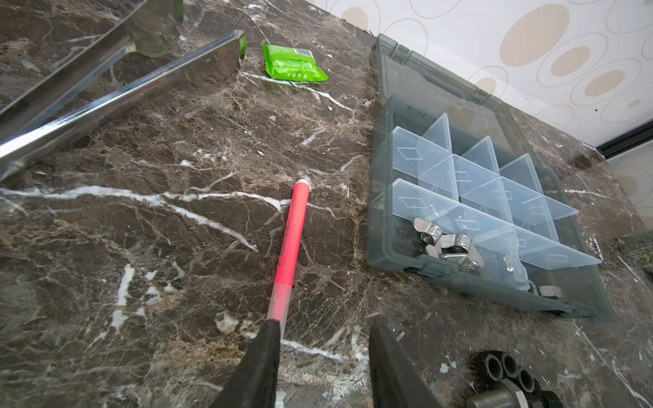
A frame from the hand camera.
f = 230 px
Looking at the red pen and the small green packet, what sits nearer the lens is the red pen.
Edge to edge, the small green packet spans 4.0 centimetres.
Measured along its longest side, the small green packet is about 7.5 centimetres.
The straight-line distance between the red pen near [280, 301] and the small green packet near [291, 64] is 25.8 centimetres.
